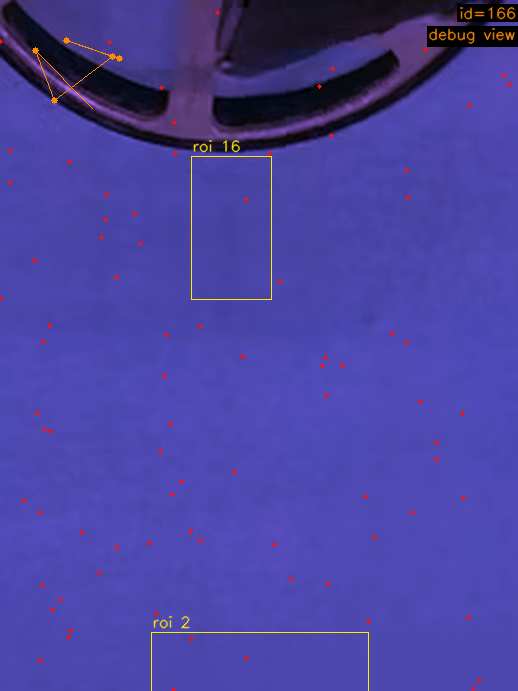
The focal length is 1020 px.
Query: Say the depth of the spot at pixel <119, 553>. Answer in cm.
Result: Around 24.0 cm.
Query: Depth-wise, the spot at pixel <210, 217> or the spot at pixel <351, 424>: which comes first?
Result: The spot at pixel <210, 217>.
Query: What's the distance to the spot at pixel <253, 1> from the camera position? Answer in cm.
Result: Around 9.9 cm.
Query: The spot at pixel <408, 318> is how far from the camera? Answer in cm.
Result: Around 22.3 cm.
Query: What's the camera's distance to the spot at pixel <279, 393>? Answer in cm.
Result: Around 22.7 cm.
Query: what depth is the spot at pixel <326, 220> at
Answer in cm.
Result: Around 20.8 cm.
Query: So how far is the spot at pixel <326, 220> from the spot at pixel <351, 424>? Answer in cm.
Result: Around 5.1 cm.
